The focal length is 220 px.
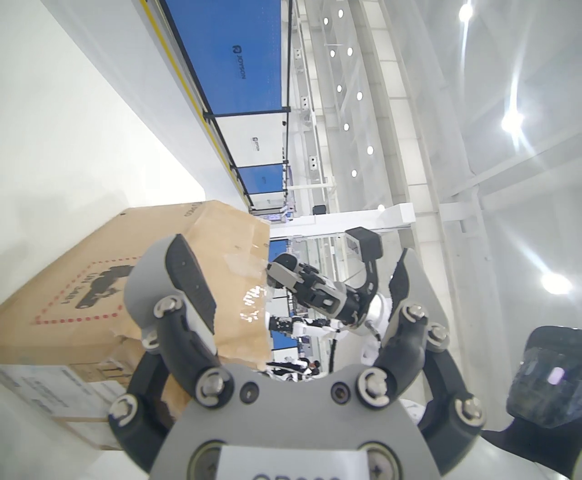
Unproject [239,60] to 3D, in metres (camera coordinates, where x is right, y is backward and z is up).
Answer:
(-0.580, -2.101, 1.797)

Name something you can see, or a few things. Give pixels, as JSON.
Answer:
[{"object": "box", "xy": [137, 254]}]

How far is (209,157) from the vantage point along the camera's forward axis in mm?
2858

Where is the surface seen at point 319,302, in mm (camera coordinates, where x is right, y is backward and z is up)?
(32, -308, -88)

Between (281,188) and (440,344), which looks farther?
(281,188)

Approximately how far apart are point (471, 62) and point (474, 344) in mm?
5758

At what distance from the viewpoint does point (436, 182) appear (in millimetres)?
5149

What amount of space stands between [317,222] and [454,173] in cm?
339.9

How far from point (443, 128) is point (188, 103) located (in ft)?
16.642

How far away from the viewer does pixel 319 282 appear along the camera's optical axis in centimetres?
31.4

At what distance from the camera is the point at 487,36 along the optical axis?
320.0 cm

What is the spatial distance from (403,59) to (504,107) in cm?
310.6

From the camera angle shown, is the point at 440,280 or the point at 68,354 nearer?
the point at 68,354

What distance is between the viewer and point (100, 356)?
0.147 m

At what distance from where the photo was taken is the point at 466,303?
4779 millimetres

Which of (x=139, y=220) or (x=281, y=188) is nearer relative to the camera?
(x=139, y=220)

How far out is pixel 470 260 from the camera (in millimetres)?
4600

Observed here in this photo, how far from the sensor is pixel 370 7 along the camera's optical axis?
5.292 metres
